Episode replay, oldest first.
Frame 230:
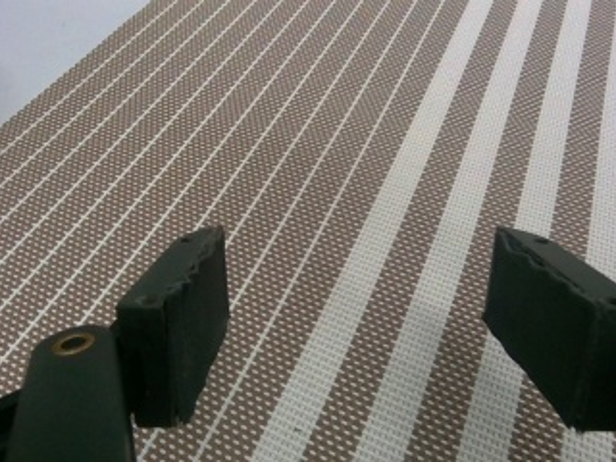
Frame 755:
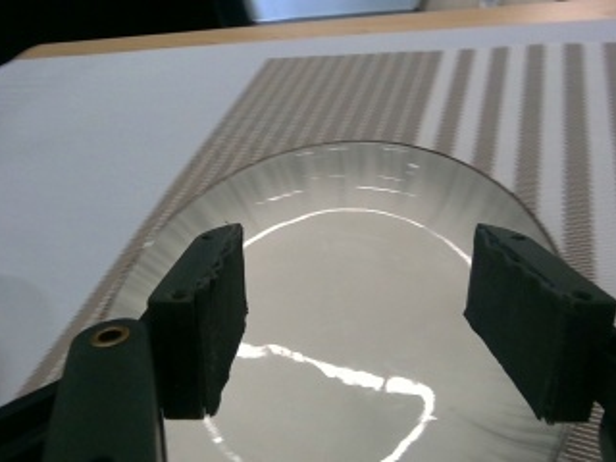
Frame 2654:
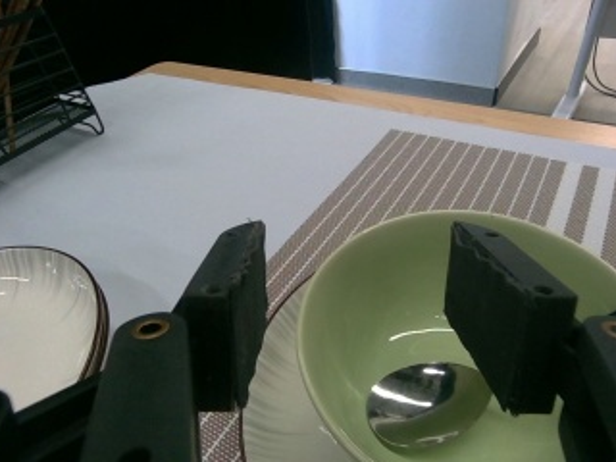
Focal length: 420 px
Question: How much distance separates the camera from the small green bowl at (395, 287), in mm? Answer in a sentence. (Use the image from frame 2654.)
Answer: Relative to the camera, the small green bowl at (395, 287) sits at a depth of 195 mm.

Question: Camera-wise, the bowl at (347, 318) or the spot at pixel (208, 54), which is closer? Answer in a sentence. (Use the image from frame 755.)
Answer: Comparing how far the bowl at (347, 318) and the spot at pixel (208, 54) are from the camera, the nearer is the bowl at (347, 318).

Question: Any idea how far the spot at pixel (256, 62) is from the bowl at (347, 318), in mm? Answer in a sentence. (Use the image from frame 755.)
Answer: Measured point to point, the spot at pixel (256, 62) and the bowl at (347, 318) are 274 mm apart.

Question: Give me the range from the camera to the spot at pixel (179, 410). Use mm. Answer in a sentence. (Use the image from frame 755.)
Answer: The spot at pixel (179, 410) lies at roughly 73 mm from the camera.

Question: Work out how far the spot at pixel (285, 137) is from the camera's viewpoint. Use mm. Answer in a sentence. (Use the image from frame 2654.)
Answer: Measured from the camera, the spot at pixel (285, 137) is 409 mm away.

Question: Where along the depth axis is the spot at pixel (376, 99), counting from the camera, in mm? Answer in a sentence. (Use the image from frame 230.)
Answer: From the lens, the spot at pixel (376, 99) is about 171 mm away.

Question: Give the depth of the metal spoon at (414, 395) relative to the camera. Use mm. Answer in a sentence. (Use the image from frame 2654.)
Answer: From where the picture was taken, the metal spoon at (414, 395) is about 168 mm away.

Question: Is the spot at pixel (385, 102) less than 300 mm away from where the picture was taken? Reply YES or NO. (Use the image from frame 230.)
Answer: YES.

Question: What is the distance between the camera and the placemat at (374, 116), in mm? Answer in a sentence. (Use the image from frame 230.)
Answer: The distance from the camera to the placemat at (374, 116) is 166 mm.

